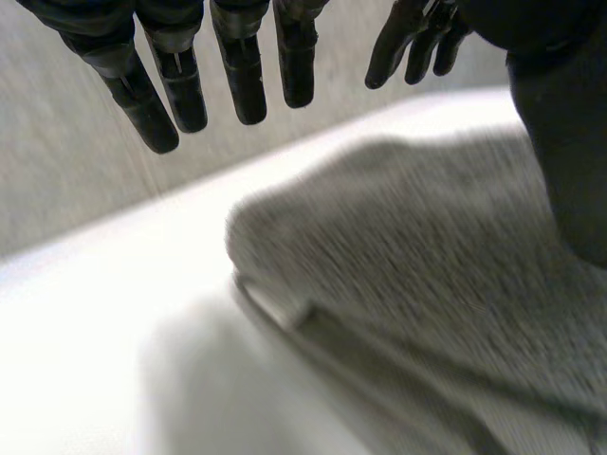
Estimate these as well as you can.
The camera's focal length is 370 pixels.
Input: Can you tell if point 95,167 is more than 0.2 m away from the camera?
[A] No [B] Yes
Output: [B] Yes
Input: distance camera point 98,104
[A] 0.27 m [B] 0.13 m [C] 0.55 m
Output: [C] 0.55 m
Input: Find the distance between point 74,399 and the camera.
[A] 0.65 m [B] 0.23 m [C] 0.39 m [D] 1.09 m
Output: [B] 0.23 m
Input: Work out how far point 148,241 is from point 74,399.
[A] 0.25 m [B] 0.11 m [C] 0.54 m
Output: [A] 0.25 m
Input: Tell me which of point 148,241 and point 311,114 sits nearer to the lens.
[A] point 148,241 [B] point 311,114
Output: [A] point 148,241
